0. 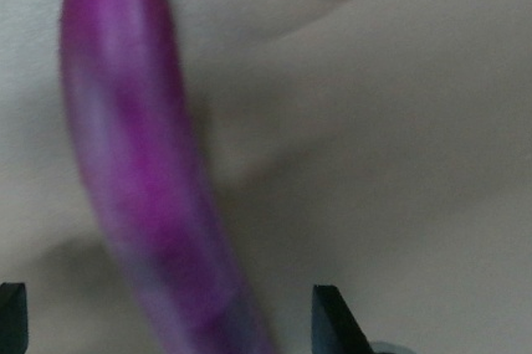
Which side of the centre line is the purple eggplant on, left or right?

left

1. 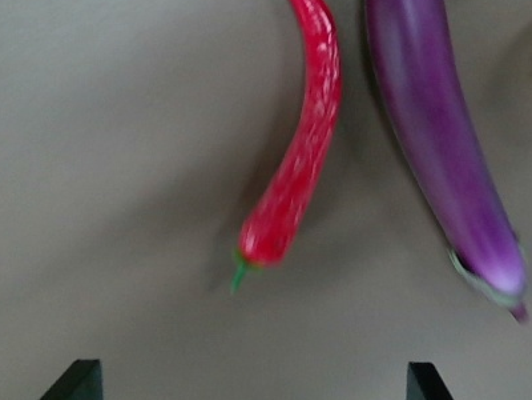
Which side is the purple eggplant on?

right

